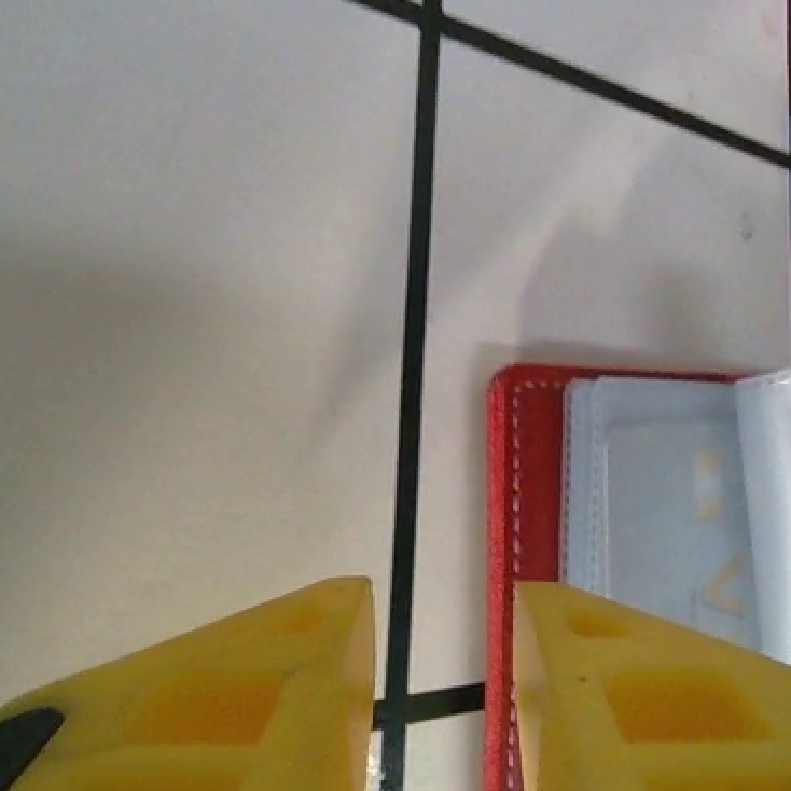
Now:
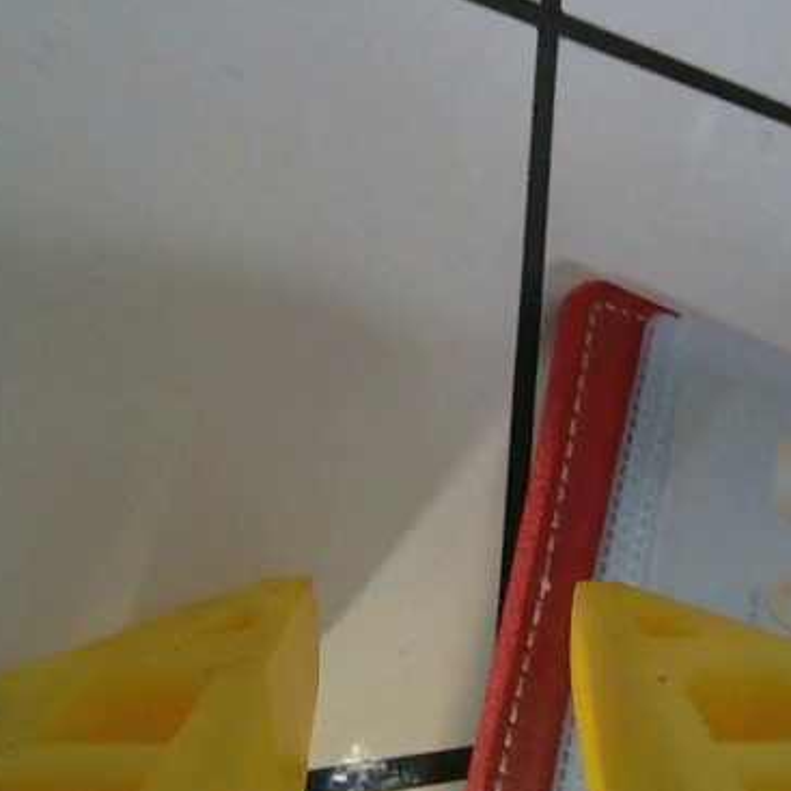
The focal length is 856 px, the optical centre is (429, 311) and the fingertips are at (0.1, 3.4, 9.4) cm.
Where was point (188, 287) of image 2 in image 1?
[86, 278]
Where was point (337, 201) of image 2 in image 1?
[228, 195]
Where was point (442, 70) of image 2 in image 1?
[328, 68]
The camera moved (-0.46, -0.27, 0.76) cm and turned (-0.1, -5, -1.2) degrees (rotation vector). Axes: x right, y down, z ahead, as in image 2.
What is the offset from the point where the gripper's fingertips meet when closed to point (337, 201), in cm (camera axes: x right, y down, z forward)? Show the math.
Same point in image 1: (228, 195)
Lens distortion: small
With the camera's turn undone = (228, 195) rotated by (0.1, 5, 1.2) degrees = (308, 192)
Parallax in x = 308 − 337 = -29 px
Pixels from centre = 308 − 429 = -121 px
Depth = (focal length × move right − pixels from centre × move ahead) ÷ parallax = (856 × (-0.46) − (-121) × 0.76) ÷ (-29) = (-393.76 − (-91.96)) ÷ (-29) = -301.8 ÷ (-29) = 10.4 cm
Right of the camera = (x − centre x) × depth ÷ focal length = (337 − 429) × 10.4 ÷ 856 = -1.1 cm
Down from the camera = (y − centre y) × depth ÷ focal length = (201 − 311) × 10.4 ÷ 856 = -1.3 cm
From the fingertips = (right, down, depth) − fingertips = (-1.1, -1.3, 10.4) − (0.1, 3.4, 9.4) = (-1.2, -4.7, 1.0) cm
Would closing now pinch that exact spot? no
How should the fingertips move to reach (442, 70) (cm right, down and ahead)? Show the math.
Same point in image 1: (328, 68)
Lens distortion: small
With the camera's turn undone = (328, 68) rotated by (0.1, 5, 1.2) degrees = (408, 67)
Parallax in x = 408 − 442 = -34 px
Pixels from centre = 408 − 429 = -21 px
Depth = (focal length × move right − pixels from centre × move ahead) ÷ parallax = (856 × (-0.46) − (-21) × 0.76) ÷ (-34) = (-393.76 − (-15.96)) ÷ (-34) = -377.8 ÷ (-34) = 11.1 cm
Right of the camera = (x − centre x) × depth ÷ focal length = (442 − 429) × 11.1 ÷ 856 = 0.2 cm
Down from the camera = (y − centre y) × depth ÷ focal length = (70 − 311) × 11.1 ÷ 856 = -3.1 cm
From the fingertips = (right, down, depth) − fingertips = (0.2, -3.1, 11.1) − (0.1, 3.4, 9.4) = (0.1, -6.5, 1.7) cm
Would closing now pinch that exact spot? no
